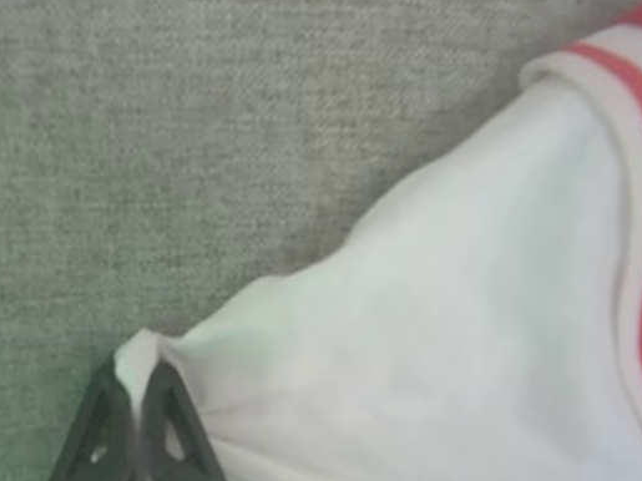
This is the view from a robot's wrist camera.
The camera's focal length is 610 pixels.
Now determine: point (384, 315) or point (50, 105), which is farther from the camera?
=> point (384, 315)
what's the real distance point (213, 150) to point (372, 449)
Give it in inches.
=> about 2.3 in
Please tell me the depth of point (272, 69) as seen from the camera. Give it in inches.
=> about 4.1 in
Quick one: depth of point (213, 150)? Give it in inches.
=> about 3.9 in
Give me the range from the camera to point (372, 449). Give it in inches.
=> about 4.3 in
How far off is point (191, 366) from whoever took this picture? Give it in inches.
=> about 3.7 in
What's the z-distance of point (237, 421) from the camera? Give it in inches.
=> about 3.9 in
